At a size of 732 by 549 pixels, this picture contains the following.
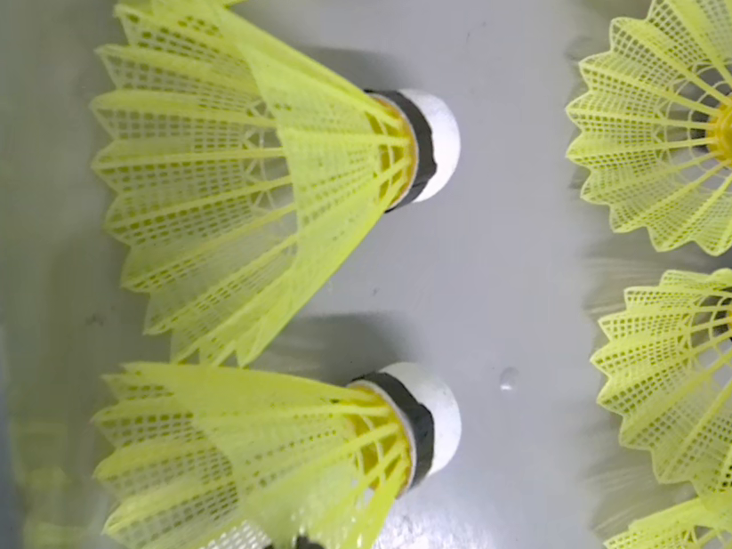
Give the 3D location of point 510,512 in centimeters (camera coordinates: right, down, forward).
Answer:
(4.0, 6.4, 18.5)

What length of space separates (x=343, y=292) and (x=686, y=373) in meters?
0.122

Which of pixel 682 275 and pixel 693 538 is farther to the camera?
pixel 693 538

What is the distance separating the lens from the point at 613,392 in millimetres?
199

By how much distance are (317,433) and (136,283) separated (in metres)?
0.051

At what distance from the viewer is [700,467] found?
19.2 centimetres

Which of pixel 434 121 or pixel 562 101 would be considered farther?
pixel 562 101

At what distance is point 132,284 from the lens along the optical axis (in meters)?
0.128

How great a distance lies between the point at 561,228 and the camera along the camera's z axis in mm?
186

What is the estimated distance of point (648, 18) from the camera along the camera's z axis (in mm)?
170

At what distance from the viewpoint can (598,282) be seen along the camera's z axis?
194mm

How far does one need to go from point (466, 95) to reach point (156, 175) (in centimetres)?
8.7

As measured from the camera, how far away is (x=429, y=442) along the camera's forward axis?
0.144 metres

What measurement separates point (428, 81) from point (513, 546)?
0.127m

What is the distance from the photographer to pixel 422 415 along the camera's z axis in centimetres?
14.3

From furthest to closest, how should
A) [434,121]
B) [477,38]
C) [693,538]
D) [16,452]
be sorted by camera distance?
[693,538] > [477,38] > [434,121] > [16,452]

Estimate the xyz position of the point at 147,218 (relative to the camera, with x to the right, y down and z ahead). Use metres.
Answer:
(-0.049, -0.012, 0.127)

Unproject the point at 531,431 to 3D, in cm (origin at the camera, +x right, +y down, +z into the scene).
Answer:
(4.7, 4.2, 18.6)

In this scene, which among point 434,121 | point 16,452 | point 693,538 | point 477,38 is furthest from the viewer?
point 693,538

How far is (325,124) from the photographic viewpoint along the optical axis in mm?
96

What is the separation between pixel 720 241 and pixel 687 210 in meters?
0.016

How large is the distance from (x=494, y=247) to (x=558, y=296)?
27 millimetres
